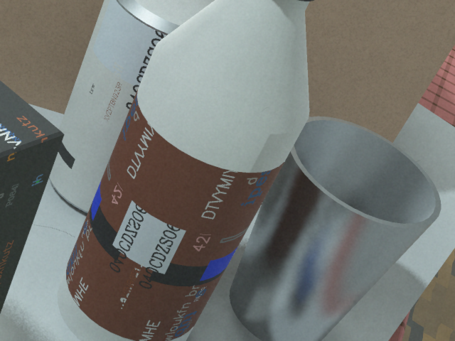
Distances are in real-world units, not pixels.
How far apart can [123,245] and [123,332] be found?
4.6cm

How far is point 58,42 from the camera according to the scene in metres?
0.48

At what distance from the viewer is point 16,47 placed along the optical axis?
1.582 ft

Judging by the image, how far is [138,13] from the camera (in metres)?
0.38

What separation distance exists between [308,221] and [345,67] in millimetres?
156

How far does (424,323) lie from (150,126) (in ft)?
5.67

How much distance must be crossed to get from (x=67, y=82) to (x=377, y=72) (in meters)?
0.19

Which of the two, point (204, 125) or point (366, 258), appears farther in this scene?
point (366, 258)

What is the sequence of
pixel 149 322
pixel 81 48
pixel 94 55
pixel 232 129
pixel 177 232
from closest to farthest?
pixel 232 129
pixel 177 232
pixel 149 322
pixel 94 55
pixel 81 48

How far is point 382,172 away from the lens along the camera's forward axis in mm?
430

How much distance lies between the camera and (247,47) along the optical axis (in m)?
0.30

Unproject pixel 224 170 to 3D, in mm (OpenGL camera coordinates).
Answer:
(-1, 0, -318)

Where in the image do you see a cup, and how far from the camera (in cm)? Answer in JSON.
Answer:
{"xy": [325, 236], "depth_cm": 37.4}

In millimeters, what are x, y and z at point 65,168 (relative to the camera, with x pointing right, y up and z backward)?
(-85, 1, -438)

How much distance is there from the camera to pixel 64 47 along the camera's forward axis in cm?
48.4

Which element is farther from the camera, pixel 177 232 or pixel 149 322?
pixel 149 322

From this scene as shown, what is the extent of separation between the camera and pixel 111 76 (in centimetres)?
40.1

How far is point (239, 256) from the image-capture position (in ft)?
1.54
